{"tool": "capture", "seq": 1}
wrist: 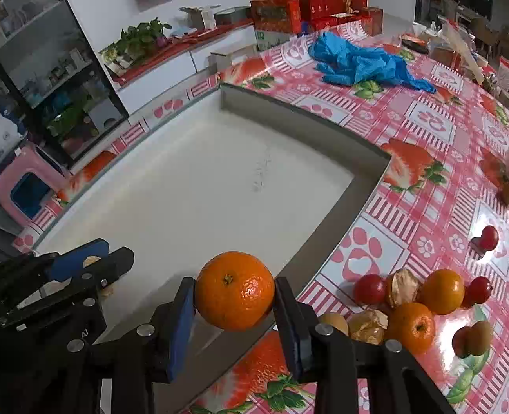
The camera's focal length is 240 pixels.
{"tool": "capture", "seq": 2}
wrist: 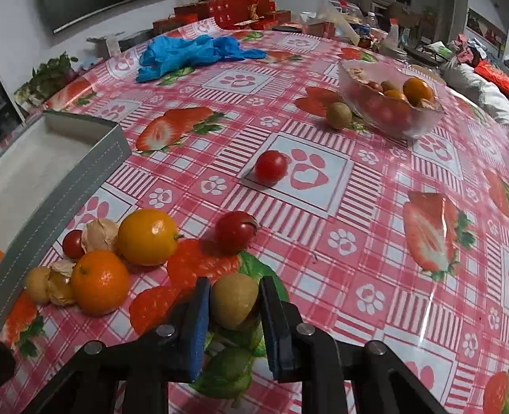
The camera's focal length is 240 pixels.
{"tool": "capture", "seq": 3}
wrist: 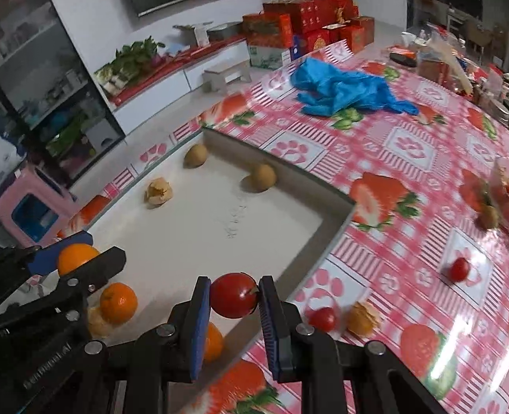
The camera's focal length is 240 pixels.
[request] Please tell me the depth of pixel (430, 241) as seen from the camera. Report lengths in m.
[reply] About 0.198 m
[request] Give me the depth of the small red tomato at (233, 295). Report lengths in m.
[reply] About 0.106 m
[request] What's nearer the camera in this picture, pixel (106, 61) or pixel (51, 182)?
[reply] Pixel (51, 182)
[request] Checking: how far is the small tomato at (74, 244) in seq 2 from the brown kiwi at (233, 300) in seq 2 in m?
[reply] About 0.115 m
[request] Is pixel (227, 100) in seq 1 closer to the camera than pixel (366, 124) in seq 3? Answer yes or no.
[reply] Yes
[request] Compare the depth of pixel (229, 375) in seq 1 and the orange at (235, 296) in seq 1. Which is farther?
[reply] Pixel (229, 375) in seq 1
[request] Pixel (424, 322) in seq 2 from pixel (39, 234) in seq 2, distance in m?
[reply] About 0.273 m
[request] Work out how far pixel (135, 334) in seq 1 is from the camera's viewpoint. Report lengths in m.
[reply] About 0.066 m
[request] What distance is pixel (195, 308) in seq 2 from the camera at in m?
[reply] About 0.088 m
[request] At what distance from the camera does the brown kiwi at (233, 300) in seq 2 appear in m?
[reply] About 0.102 m
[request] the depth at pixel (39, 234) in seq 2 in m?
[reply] About 0.127 m
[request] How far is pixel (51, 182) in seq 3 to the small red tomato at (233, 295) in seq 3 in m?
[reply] About 1.321 m
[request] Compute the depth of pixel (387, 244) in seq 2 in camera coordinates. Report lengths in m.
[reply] About 0.142 m
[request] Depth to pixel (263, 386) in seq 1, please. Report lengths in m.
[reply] About 0.126 m
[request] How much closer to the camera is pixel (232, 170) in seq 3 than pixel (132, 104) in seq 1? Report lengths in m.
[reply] 0.969 m
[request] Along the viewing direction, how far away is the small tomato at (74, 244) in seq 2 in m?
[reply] About 0.127 m
